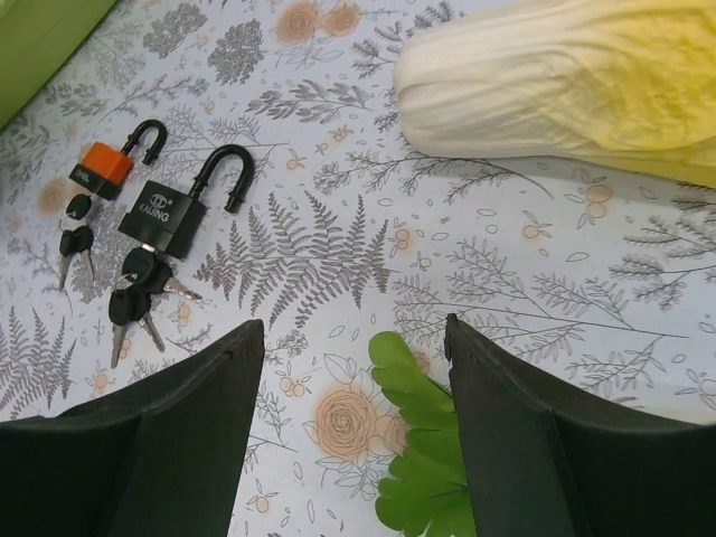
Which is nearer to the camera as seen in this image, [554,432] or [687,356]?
[554,432]

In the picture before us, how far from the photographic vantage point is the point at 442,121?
0.771 ft

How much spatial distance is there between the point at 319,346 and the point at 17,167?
402 mm

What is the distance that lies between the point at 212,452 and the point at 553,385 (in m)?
0.08

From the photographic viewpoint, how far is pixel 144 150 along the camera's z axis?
392mm

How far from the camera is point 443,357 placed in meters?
0.26

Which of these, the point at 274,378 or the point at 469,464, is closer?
the point at 469,464

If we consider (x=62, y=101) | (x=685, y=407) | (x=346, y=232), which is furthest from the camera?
(x=62, y=101)

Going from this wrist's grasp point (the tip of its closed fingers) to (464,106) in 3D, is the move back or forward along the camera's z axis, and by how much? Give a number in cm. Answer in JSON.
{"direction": "forward", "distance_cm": 7.5}

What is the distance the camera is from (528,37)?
0.20 metres

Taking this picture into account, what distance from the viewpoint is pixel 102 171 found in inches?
14.77

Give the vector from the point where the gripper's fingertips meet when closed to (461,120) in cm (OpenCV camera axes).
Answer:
(5.5, -10.0, 8.1)

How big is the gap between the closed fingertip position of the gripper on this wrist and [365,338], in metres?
0.13

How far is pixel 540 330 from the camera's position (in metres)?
0.25

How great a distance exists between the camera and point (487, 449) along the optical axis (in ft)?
0.34

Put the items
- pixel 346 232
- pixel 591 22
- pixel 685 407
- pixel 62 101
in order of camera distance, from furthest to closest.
pixel 62 101 → pixel 346 232 → pixel 685 407 → pixel 591 22

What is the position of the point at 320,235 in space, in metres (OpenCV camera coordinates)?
(-0.027, -0.027, 0.309)

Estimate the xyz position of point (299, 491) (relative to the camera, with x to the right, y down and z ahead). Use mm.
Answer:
(-37, 137, 275)

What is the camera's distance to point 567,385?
3.58 inches

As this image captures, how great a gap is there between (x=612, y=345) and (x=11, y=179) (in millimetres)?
561

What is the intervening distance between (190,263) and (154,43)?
0.24 metres

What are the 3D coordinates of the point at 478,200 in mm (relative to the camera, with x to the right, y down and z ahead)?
(75, -45, 275)

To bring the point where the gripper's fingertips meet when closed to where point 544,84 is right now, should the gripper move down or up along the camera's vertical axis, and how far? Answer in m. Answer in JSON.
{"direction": "up", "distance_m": 0.108}

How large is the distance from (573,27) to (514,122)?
47 millimetres

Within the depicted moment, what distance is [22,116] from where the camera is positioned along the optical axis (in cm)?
47.1

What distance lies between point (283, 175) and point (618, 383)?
0.836 ft

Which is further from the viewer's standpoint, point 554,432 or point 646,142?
point 646,142
